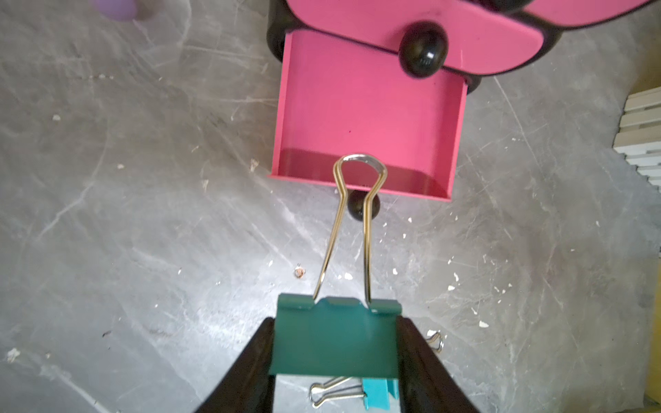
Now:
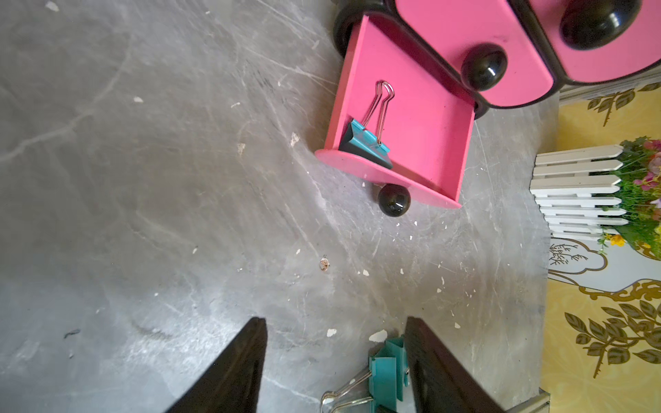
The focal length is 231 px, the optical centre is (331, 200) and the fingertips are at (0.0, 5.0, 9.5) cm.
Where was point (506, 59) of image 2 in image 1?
[444, 35]
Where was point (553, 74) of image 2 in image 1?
[535, 26]
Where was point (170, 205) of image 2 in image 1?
[156, 240]
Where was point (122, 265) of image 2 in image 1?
[130, 286]
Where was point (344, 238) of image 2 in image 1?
[319, 246]
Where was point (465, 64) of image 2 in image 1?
[400, 51]
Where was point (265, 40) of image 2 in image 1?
[214, 82]
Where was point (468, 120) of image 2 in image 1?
[460, 95]
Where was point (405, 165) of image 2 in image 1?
[386, 162]
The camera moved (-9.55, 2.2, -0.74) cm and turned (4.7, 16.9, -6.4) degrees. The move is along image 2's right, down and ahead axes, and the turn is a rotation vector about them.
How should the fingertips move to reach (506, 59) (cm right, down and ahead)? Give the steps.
Same point in image 1: (444, 35)
Lens distortion: small
Corrected for the turn = (444, 35) rotated by (-4.7, -16.9, 6.4) degrees = (379, 84)
Disparity in x = 379 - 506 = -127 px
Pixels from centre = 379 - 331 = 48 px
Depth = (focal length × move right - pixels from centre × move ahead) / disparity = (231 × (-9.55) - 48 × (-0.74)) / (-127) = (-2206.05 - (-35.52)) / (-127) = -2170.53 / (-127) = 17.1 cm
Right of the camera ≈ 13.0 cm
Down from the camera ≈ -9.9 cm
From the fingertips = (right, down, depth) - fingertips = (13.0, -9.9, 17.1) - (0.0, 5.0, 9.5) = (13.0, -14.9, 7.6) cm
If I closed now, would that point be between the fingertips? no
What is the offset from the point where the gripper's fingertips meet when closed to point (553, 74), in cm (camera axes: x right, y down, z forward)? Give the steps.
Same point in image 1: (535, 26)
Lens distortion: small
Corrected for the turn = (535, 26) rotated by (-4.7, -16.9, 6.4) degrees = (443, 96)
Disparity in x = 443 - 553 = -110 px
Pixels from centre = 443 - 331 = 112 px
Depth = (focal length × move right - pixels from centre × move ahead) / disparity = (231 × (-9.55) - 112 × (-0.74)) / (-110) = (-2206.05 - (-82.88)) / (-110) = -2123.17 / (-110) = 19.3 cm
Right of the camera ≈ 18.6 cm
Down from the camera ≈ -9.9 cm
From the fingertips = (right, down, depth) - fingertips = (18.6, -9.9, 19.3) - (0.0, 5.0, 9.5) = (18.6, -14.9, 9.8) cm
If I closed now, would that point be between the fingertips? no
